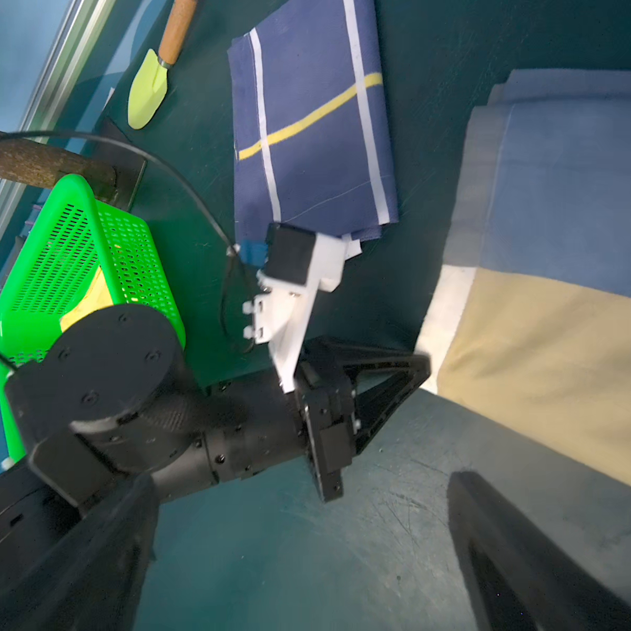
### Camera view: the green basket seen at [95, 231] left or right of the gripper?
left

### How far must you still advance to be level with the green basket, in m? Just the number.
0.300

